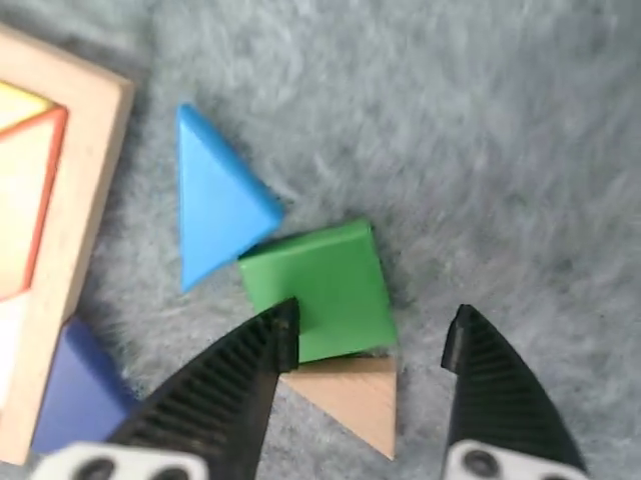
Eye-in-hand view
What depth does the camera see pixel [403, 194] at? 11.6 centimeters, roughly.
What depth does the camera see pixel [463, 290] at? 12.7 centimeters, roughly.
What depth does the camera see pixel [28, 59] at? 9.5 centimeters, roughly.
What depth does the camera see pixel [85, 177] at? 10.4 centimeters, roughly.
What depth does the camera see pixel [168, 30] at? 10.1 centimeters, roughly.
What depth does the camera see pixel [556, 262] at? 12.3 centimeters, roughly.
